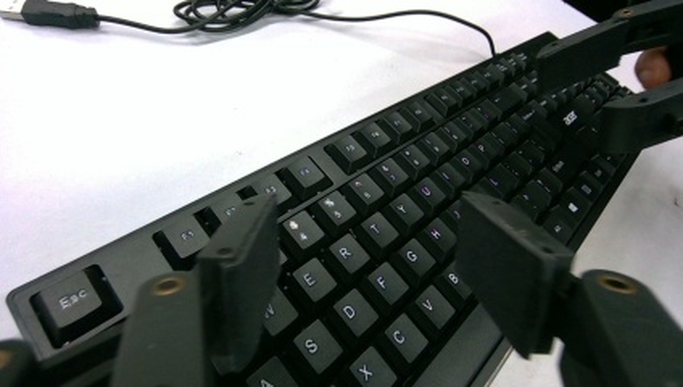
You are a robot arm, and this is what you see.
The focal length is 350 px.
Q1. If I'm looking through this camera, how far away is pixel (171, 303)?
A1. Roughly 61 millimeters.

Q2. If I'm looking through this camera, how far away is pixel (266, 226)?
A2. Roughly 89 millimeters.

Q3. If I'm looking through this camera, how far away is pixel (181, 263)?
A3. Roughly 124 millimeters.

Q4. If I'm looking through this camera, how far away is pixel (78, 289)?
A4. Roughly 110 millimeters.

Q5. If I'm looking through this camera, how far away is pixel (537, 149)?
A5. Roughly 220 millimeters.

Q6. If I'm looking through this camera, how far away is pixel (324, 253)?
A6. Roughly 142 millimeters.

